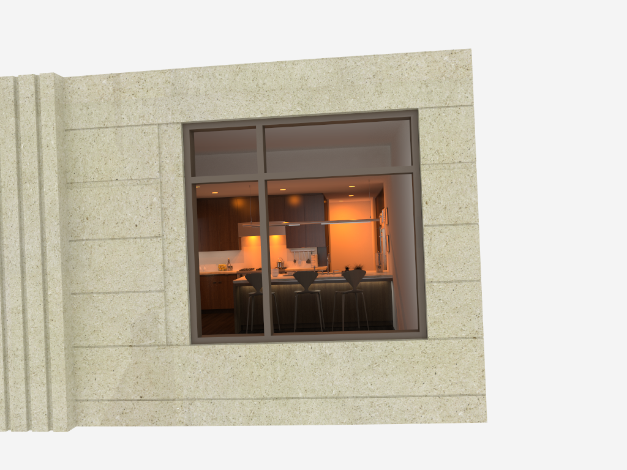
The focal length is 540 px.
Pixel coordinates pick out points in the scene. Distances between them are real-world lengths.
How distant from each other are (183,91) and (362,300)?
528 centimetres

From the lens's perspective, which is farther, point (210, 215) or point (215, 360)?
point (210, 215)

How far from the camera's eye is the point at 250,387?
5270 mm

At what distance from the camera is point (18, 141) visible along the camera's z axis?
541 cm

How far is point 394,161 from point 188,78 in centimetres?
354

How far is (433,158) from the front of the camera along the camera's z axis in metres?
5.13

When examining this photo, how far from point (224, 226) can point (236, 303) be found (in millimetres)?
3397

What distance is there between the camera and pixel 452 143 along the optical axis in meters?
5.12

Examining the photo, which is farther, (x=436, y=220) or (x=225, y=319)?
(x=225, y=319)

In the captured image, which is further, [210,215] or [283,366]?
[210,215]

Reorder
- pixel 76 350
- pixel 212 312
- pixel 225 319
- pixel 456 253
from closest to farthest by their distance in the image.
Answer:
pixel 456 253 → pixel 76 350 → pixel 225 319 → pixel 212 312

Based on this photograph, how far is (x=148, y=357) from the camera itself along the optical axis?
5373mm

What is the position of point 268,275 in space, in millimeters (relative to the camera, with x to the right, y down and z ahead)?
(-443, 401, 5346)

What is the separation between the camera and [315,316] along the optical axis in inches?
374

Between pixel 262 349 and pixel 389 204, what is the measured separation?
465 centimetres

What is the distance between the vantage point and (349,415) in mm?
5186

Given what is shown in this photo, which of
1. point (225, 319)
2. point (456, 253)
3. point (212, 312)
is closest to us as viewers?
point (456, 253)

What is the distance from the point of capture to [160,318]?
536cm

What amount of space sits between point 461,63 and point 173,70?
9.14ft

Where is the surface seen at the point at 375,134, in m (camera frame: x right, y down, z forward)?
(0.86, -1.40, 7.56)

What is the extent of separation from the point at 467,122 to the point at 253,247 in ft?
26.6

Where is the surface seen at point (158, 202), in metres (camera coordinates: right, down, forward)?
(-1.53, -0.32, 5.36)

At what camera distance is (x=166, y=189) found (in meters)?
5.38
